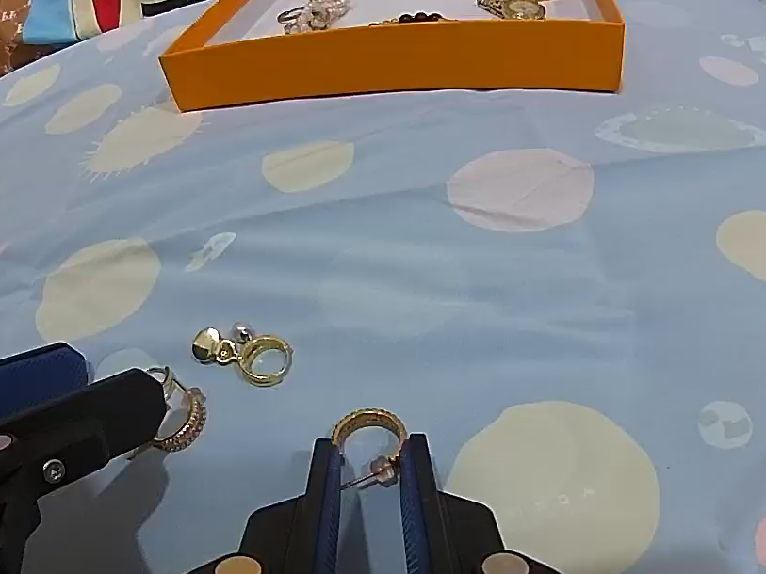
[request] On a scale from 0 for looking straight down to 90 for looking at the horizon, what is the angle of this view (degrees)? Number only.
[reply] 44
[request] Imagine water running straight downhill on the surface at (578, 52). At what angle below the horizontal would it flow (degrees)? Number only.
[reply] 88
